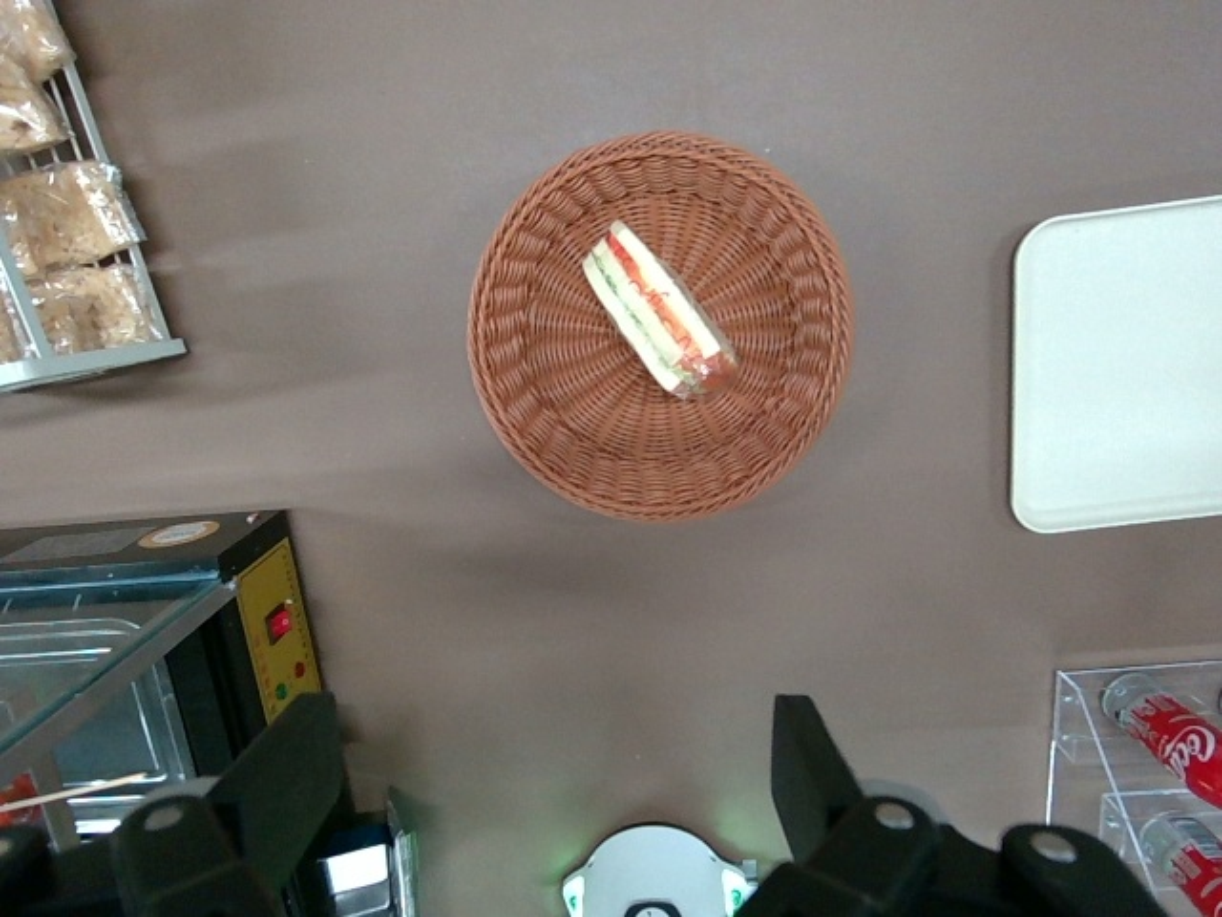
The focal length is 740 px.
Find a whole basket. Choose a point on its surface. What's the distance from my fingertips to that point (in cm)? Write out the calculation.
Where the fingertips would meet: at (561, 705), depth ≈ 16.3 cm
Whole basket: at (575, 405), depth ≈ 62.5 cm
Ahead = object depth - fingertip depth = 62.5 - 16.3 = 46.2 cm
Right of the fingertips ≈ -2.2 cm
Down from the fingertips ≈ -10.5 cm
Total distance = sqrt(ahead^2 + right^2 + down^2) = sqrt(46.2^2 + (-2.2)^2 + (-10.5)^2) = 47.4 cm
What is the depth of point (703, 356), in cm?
49.4
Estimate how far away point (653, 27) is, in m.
0.558
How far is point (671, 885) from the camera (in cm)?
67.7
